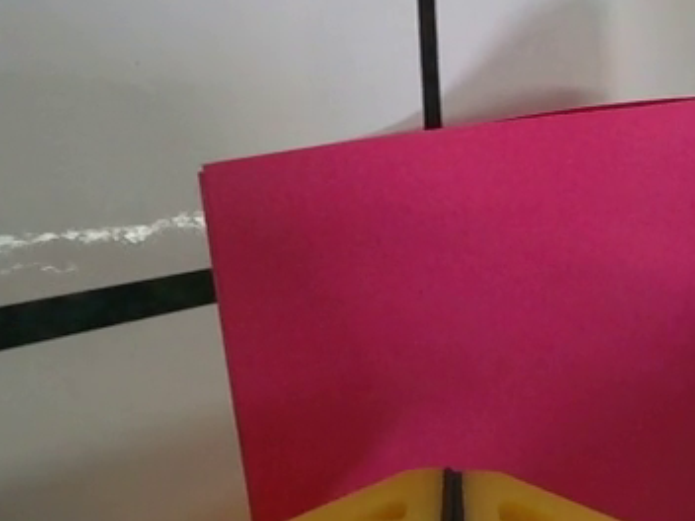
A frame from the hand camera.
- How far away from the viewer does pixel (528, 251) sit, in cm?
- Roughly 11.6cm.
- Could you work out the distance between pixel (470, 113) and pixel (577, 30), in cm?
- Roughly 3.5cm.
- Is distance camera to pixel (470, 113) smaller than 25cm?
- yes
